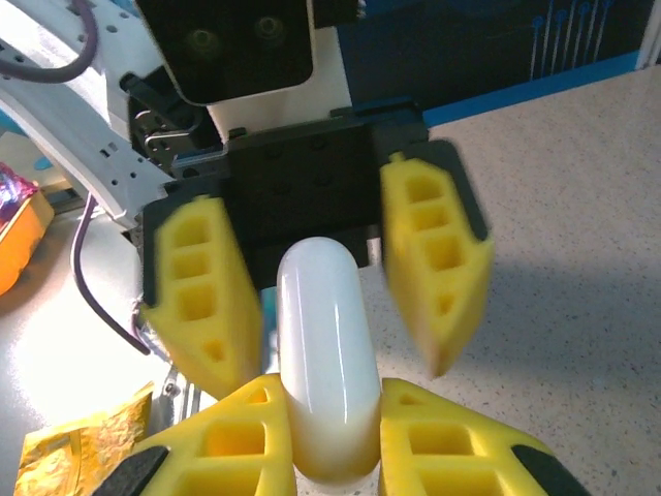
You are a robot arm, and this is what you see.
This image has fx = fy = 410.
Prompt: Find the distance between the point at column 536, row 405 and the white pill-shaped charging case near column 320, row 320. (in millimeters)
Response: 327 millimeters

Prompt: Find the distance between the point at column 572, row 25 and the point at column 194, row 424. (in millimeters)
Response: 819 millimeters

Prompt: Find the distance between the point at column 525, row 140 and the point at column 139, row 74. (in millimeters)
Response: 528 millimeters

